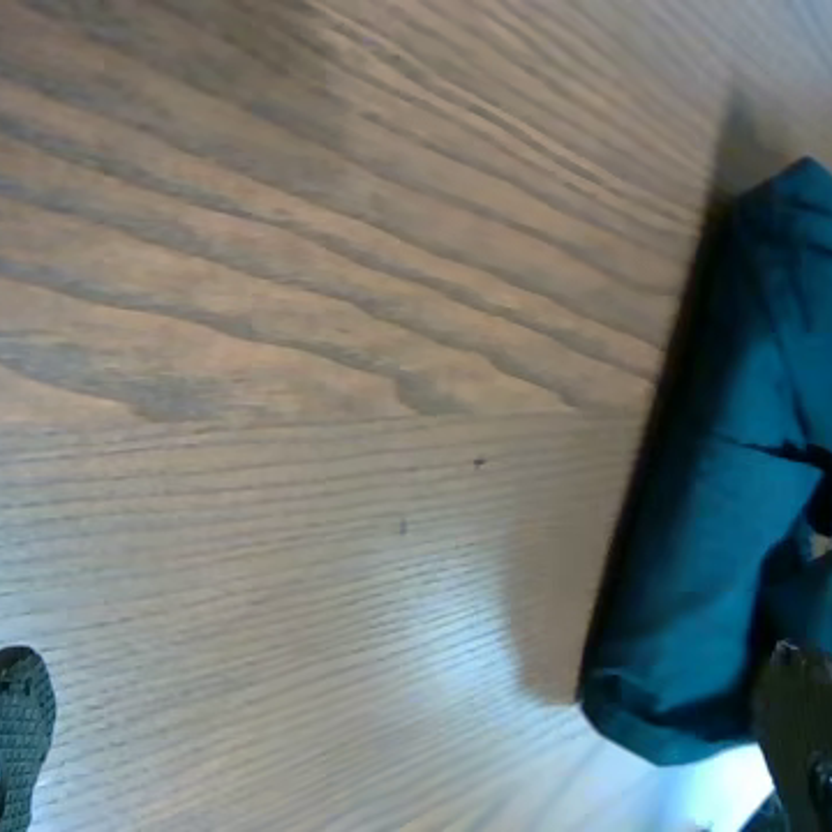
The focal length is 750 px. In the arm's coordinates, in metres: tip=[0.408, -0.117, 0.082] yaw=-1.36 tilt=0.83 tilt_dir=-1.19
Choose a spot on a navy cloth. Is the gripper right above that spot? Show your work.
Navy cloth: at (715, 590)
Where the gripper would land: (75, 479)
Offset right in the image ≈ 0.263 m
Offset up in the image ≈ -0.125 m
Image right, in the arm's axes = (cos(yaw), sin(yaw)) = (cos(-1.36), sin(-1.36)) = (0.209, -0.978)
Image up, in the arm's axes = (-sin(yaw), cos(yaw)) = (0.978, 0.209)
Move = offset right × image right + offset up × image up = 0.263 × (0.209, -0.978) + (-0.125) × (0.978, 0.209) = (-0.067, -0.283) m
New position = tip + move = (0.408, -0.117) + (-0.067, -0.283) = (0.341, -0.400) m
Distance to move = √((-0.067)² + (-0.283)²) = 0.291 m
Lined up (within 0.02 m)? 0.291 ≥ 0.02, so no
